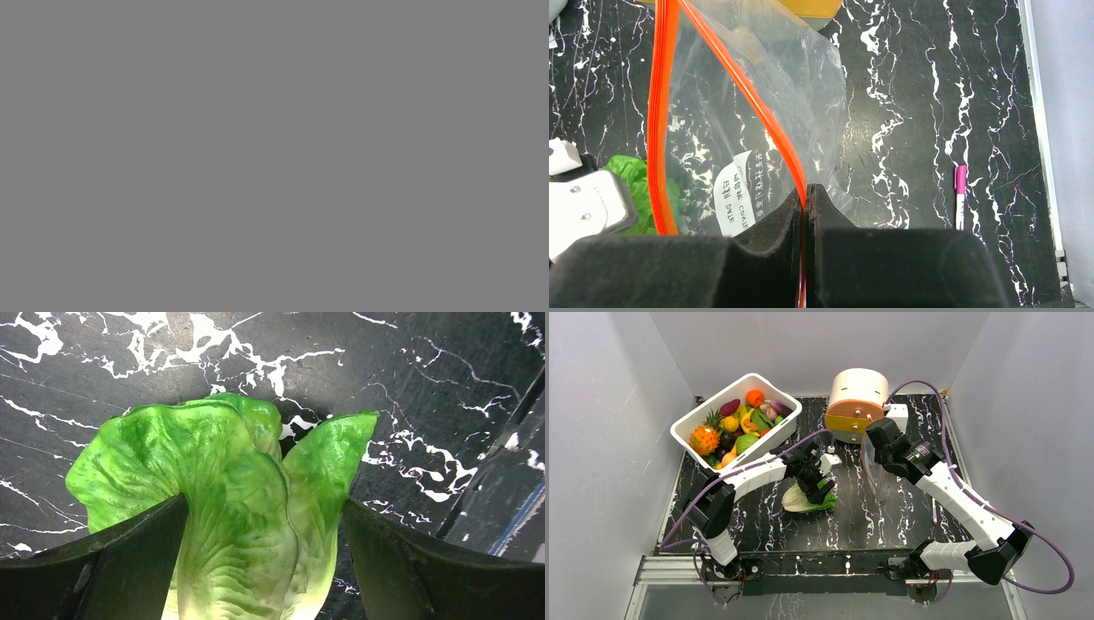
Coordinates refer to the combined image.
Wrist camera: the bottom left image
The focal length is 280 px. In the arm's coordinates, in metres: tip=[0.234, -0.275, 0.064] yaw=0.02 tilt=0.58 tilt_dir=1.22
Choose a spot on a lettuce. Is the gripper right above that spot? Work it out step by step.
Lettuce: at (225, 504)
Going straight down, the gripper lands at: (263, 503)
Gap right in the picture ≈ -0.022 m
Gap up in the picture ≈ 0.008 m
Picture right, in the arm's axes = (cos(yaw), sin(yaw)) = (cos(0.02), sin(0.02)) = (1.000, 0.020)
Picture up, in the arm's axes = (-sin(yaw), cos(yaw)) = (-0.020, 1.000)
Move = gap right × picture right + gap up × picture up = -0.022 × (1.000, 0.020) + 0.008 × (-0.020, 1.000) = (-0.022, 0.008) m
Target = tip + move = (0.234, -0.275) + (-0.022, 0.008) = (0.212, -0.267) m
Length of the move = √((-0.022)² + 0.008²) = 0.023 m
Lined up (within 0.02 m)? 0.023 ≥ 0.02, so no
